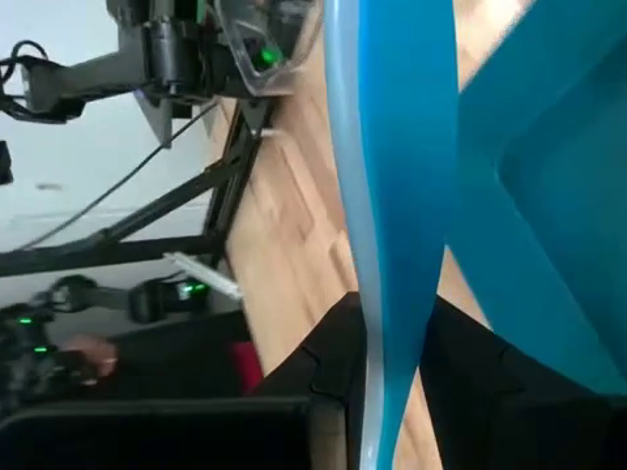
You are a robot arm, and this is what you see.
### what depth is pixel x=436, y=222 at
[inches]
3.0 inches

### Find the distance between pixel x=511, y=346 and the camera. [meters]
0.071 meters

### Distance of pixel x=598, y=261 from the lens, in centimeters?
22.0 centimeters

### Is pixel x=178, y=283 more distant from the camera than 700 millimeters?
yes

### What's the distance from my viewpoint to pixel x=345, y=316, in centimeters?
8.8 centimeters

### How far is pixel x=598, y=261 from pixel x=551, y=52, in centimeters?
11.5 centimeters

